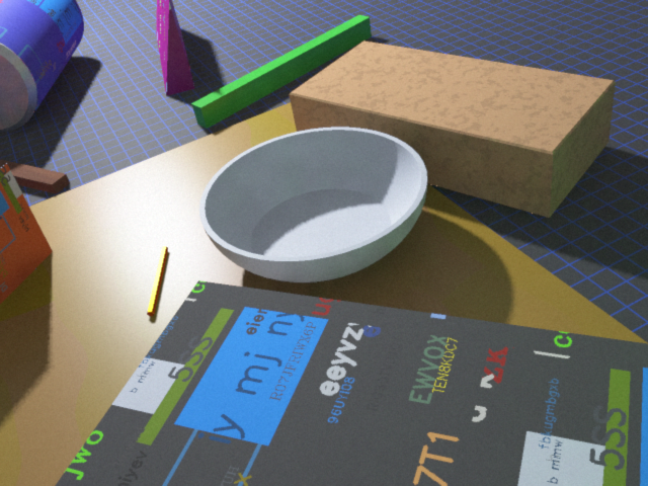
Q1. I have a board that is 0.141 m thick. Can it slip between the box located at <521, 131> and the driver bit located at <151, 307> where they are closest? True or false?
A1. false

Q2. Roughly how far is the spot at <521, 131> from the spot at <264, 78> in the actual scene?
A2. 0.188 m

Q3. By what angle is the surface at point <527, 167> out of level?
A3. 90°

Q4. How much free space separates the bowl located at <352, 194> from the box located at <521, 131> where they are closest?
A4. 0.006 m

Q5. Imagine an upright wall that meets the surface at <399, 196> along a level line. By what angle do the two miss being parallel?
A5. 44°

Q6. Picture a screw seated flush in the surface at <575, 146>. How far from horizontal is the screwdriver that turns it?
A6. 0°

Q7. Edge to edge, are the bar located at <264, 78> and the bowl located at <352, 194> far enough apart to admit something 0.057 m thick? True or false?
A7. true

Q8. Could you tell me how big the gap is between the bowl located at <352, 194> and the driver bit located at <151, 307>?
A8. 0.030 m

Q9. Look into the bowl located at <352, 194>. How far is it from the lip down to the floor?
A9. 0.024 m

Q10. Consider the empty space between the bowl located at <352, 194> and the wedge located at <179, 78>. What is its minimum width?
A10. 0.147 m

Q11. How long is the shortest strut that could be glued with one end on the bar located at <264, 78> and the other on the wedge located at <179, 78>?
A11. 0.043 m

